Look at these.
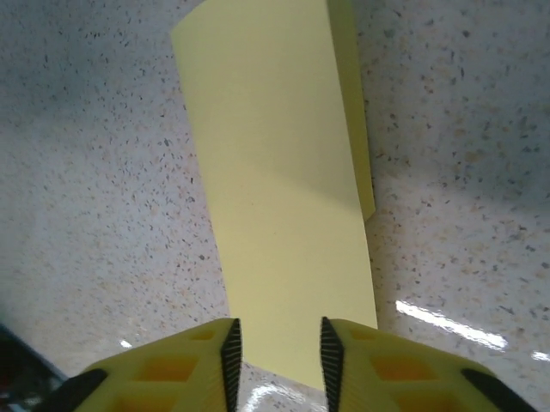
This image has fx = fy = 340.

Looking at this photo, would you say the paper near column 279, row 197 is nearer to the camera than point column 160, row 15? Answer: Yes.
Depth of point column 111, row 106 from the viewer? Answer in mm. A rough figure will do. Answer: 226
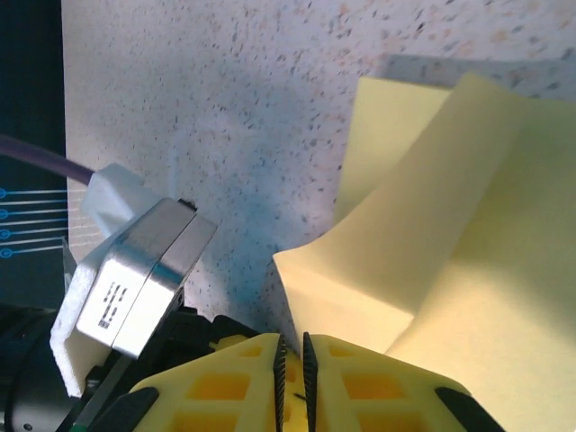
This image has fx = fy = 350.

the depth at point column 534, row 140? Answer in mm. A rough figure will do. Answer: 95
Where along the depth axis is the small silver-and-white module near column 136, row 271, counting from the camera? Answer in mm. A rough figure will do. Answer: 105
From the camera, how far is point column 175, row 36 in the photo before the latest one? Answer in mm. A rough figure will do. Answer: 172
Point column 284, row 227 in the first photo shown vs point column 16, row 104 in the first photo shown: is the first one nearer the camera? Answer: Yes.
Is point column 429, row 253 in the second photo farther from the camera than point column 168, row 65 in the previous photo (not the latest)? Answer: No.
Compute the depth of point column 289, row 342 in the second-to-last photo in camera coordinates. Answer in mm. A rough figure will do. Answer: 180
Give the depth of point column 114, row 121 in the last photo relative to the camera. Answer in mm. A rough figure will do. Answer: 363
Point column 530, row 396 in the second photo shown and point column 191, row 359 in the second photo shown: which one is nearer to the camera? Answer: point column 530, row 396 in the second photo shown
